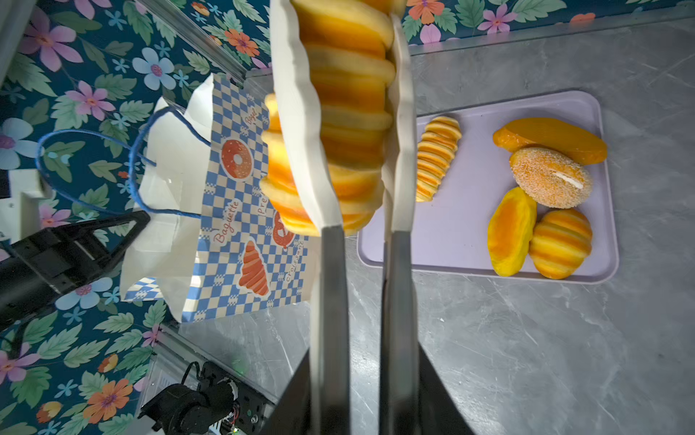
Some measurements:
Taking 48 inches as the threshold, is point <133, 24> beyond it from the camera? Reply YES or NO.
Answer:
NO.
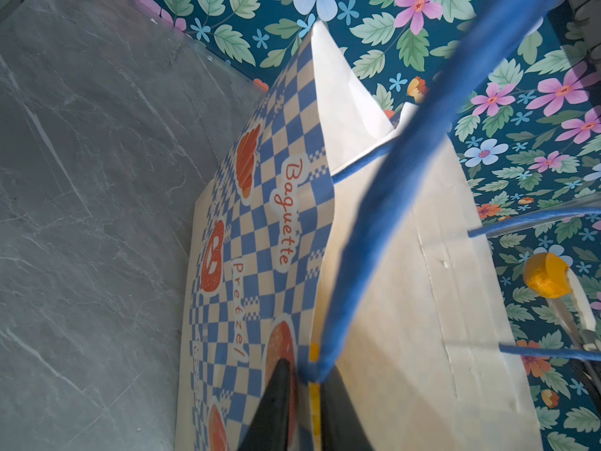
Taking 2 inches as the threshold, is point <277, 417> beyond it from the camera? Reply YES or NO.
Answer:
YES.
